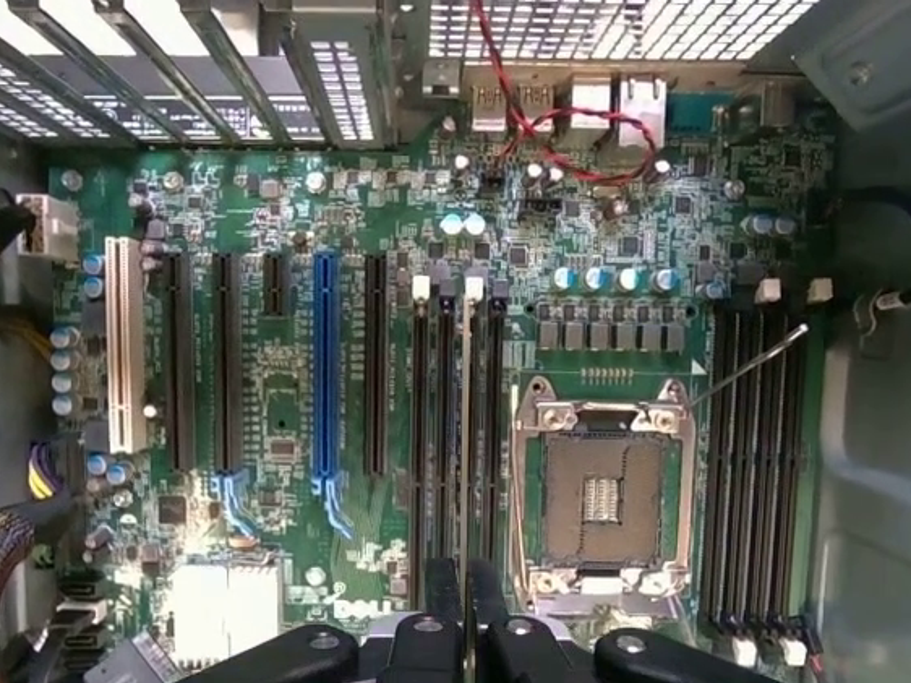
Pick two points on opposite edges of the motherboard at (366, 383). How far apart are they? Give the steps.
Physical size ≈ 31.4 cm
Edges: (55, 401), (820, 359)
Size in the image = √((820 − 55)² + (401 − 359)²) = 766 px
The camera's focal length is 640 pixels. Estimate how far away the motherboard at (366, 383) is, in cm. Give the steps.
Depth = focal length × physical size / size in the image = 640 × 31.4 / 766 = 26.2 cm
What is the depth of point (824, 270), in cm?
25.8
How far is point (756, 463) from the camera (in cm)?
26.6
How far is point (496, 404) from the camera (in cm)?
26.2
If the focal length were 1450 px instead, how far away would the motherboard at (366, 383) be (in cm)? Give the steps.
Depth = focal length × physical size / size in the image = 1450 × 31.4 / 766 = 59.4 cm
